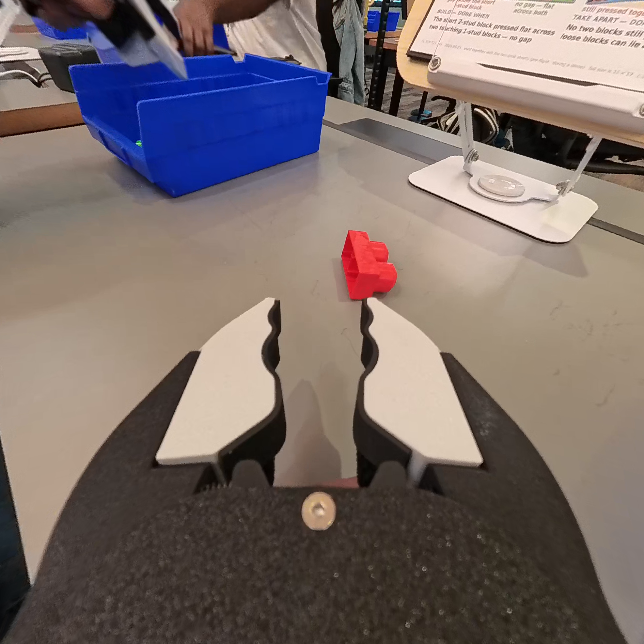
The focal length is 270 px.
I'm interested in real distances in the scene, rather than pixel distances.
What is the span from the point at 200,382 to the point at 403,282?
0.747ft

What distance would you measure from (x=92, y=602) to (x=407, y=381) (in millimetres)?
75

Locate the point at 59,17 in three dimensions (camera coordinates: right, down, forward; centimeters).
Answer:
(-28.1, -32.6, 29.2)

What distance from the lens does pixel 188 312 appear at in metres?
0.23

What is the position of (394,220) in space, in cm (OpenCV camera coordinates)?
(9.1, -12.7, 34.2)

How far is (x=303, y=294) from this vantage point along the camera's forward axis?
25.2 cm

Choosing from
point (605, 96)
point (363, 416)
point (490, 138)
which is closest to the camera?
point (363, 416)

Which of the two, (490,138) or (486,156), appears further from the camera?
(490,138)

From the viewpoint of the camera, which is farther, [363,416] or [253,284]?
[253,284]

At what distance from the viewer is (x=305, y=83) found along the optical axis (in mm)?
378

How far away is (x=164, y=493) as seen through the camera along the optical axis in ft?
0.18

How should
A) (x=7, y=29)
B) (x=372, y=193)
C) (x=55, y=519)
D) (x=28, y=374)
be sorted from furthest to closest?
(x=7, y=29) → (x=372, y=193) → (x=28, y=374) → (x=55, y=519)

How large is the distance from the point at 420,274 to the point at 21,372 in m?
0.33

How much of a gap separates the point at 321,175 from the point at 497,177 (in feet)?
0.86

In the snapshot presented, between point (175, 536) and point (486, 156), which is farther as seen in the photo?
point (486, 156)

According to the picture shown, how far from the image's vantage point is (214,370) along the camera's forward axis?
84 millimetres

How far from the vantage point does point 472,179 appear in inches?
16.01

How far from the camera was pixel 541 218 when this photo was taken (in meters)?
0.35

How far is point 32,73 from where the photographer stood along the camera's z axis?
641 millimetres

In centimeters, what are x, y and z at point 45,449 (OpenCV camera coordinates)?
(-16.2, 7.4, 16.1)

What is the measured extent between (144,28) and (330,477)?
47.4cm

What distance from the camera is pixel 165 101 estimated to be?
0.28m

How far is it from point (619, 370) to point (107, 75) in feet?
2.22
